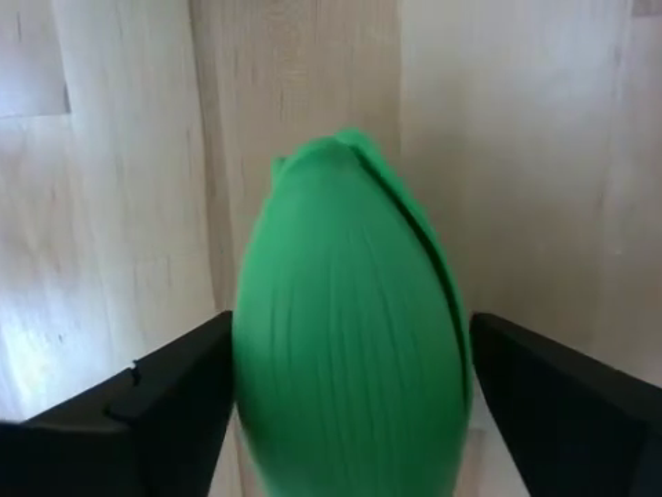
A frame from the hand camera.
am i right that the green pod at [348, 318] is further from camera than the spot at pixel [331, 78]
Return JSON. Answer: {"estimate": false}
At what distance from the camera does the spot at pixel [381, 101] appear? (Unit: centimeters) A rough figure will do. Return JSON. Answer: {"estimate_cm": 10}
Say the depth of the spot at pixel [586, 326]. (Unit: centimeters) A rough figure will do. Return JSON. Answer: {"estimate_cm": 11}
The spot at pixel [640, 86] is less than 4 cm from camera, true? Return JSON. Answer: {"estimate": false}
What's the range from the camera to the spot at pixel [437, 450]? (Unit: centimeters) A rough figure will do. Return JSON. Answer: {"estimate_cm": 8}
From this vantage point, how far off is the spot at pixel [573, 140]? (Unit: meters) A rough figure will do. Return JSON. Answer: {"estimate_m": 0.10}
